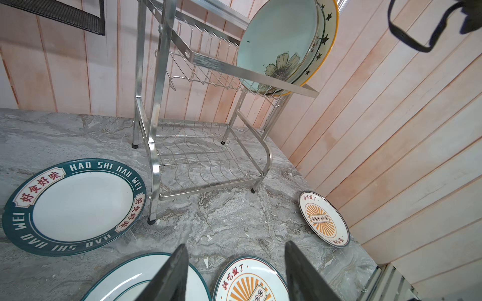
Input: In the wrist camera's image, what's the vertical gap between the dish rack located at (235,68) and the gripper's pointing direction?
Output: 0.082m up
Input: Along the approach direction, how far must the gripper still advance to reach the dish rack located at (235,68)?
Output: 0.178m
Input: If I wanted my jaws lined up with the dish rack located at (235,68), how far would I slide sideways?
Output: 0.002m left
